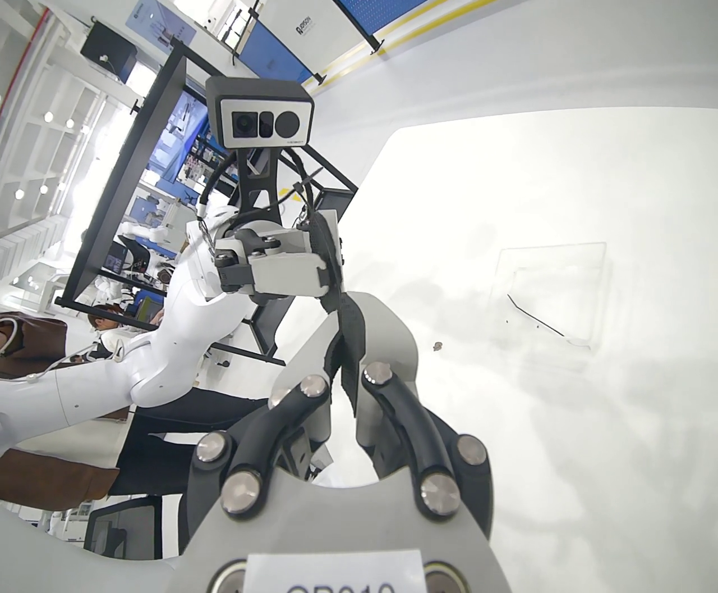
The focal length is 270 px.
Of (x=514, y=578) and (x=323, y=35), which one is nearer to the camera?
(x=514, y=578)

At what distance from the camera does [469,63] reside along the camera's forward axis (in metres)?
1.303

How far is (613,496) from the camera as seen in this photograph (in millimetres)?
190

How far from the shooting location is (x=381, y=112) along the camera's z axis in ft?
5.833

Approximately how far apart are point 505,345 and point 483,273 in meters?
0.096

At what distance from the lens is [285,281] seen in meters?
0.141

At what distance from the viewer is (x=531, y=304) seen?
28.9cm

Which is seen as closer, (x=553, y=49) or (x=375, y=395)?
(x=375, y=395)

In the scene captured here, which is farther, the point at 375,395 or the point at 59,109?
the point at 59,109

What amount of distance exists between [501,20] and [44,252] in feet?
17.165

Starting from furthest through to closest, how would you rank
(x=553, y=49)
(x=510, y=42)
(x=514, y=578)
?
(x=510, y=42)
(x=553, y=49)
(x=514, y=578)

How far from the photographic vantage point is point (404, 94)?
1638mm

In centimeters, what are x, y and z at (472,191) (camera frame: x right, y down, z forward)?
(18.4, -15.3, 39.7)

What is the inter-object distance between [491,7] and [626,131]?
1.816 meters

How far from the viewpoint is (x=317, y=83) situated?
3007 mm

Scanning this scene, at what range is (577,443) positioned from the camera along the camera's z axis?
220mm

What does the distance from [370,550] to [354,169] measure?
6.432 feet

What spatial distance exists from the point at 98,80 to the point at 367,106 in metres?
3.487

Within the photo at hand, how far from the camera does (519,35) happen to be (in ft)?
3.649

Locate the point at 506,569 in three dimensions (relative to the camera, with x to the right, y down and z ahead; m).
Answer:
(0.138, 0.237, 0.219)

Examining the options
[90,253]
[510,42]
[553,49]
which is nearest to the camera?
[90,253]

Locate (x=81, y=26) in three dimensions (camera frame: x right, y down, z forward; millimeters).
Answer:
(-2933, -2977, 2562)

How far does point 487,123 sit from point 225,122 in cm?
42.4
